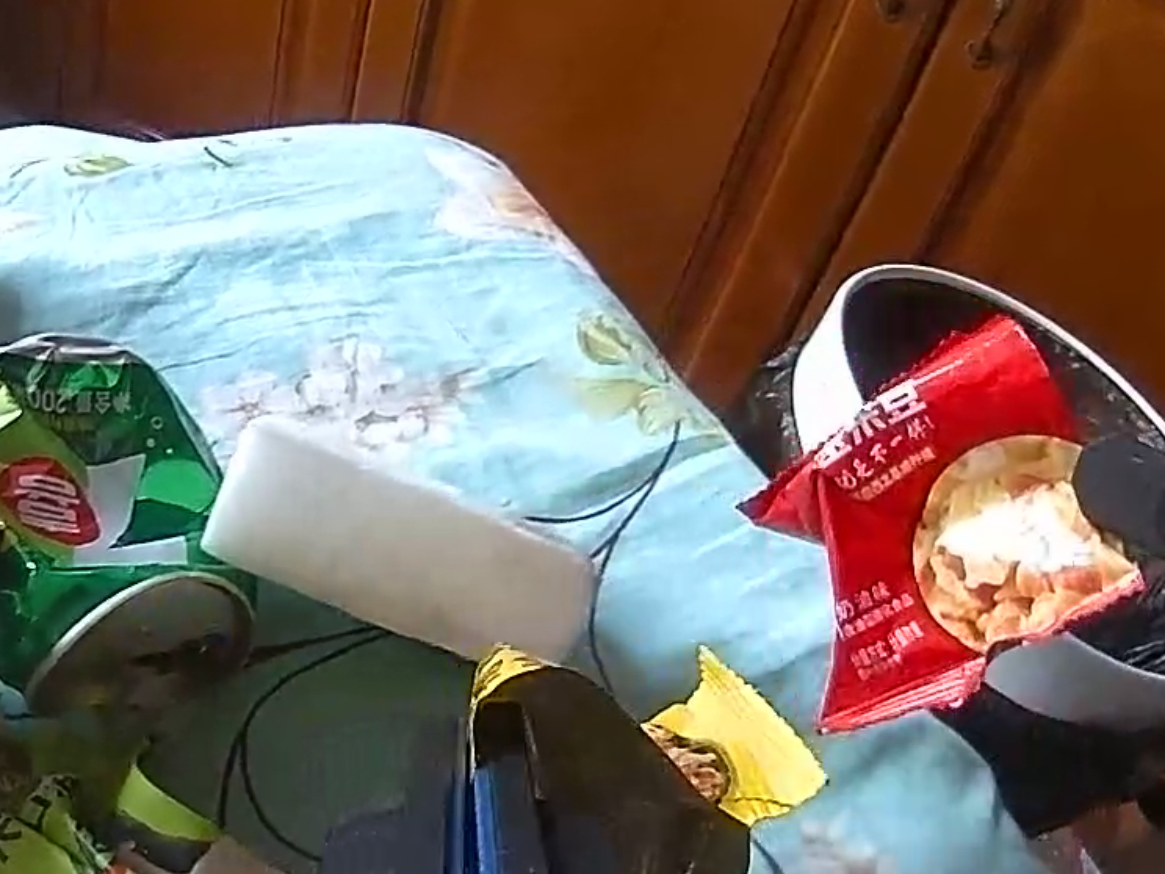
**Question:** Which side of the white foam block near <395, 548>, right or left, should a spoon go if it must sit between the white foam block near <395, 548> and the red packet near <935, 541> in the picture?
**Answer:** Right

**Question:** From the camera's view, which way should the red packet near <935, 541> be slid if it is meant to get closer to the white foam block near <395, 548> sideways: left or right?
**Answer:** Left

